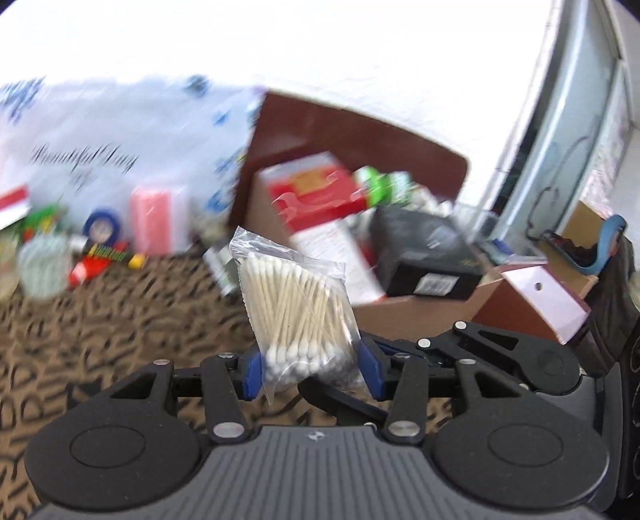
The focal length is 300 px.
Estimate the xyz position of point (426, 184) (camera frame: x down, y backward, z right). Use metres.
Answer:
(-0.181, -0.571, 0.230)

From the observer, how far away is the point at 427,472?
4.5 cm

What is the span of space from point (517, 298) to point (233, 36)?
57.7 centimetres

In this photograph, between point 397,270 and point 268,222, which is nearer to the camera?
point 397,270

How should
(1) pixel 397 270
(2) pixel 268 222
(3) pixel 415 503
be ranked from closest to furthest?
(3) pixel 415 503, (1) pixel 397 270, (2) pixel 268 222

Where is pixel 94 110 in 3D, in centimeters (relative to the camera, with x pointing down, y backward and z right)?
(-20.6, -25.9, -28.5)

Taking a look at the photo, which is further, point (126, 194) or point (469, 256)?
point (126, 194)

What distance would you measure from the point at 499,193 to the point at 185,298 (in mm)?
897

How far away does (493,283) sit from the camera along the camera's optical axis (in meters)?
0.361

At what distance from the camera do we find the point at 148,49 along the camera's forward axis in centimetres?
26.2

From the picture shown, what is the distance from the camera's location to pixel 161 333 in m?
0.289

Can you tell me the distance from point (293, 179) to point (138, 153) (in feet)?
0.718

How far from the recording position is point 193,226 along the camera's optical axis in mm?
396

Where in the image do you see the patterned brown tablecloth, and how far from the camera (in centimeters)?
[100, 320], 26.6 centimeters

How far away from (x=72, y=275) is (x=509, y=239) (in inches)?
36.02

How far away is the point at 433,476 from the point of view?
44 millimetres

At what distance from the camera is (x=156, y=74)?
0.273 metres

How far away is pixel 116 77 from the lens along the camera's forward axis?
0.248 meters
